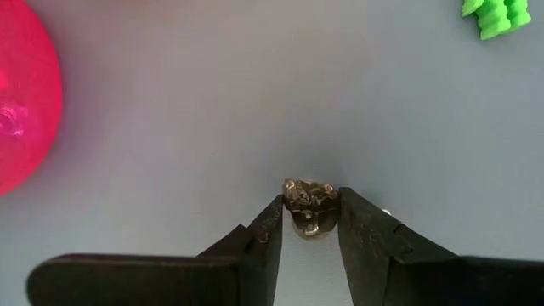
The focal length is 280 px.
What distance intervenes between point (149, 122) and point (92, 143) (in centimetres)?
2.8

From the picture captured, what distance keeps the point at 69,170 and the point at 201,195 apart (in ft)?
0.199

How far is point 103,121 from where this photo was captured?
117 millimetres

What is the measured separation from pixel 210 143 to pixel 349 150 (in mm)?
56

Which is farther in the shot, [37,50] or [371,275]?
[37,50]

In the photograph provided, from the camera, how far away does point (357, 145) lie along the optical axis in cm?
10.7

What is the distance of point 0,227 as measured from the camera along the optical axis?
0.126 m

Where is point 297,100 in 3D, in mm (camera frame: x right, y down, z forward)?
(9, -22, 108)

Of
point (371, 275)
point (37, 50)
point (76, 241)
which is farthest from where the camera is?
point (76, 241)

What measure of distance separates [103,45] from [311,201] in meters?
0.107

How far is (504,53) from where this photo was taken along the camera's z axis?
99mm

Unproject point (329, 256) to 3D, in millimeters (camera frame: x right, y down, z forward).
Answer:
(22, 41, 111)

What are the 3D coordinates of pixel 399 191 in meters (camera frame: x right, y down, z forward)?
(0.049, 0.014, 0.107)

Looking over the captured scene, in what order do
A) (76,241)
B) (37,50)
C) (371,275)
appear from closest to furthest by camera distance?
(371,275) → (37,50) → (76,241)

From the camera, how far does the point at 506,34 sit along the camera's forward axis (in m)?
0.099

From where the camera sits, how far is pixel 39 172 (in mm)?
121

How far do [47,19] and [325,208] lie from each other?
0.456 ft

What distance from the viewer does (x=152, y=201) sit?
11.7 cm

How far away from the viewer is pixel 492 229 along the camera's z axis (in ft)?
0.342

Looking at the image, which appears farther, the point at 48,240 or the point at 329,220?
the point at 48,240

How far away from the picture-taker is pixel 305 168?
0.359 feet

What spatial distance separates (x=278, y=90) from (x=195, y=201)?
5.7cm

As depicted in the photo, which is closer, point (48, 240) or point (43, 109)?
point (43, 109)
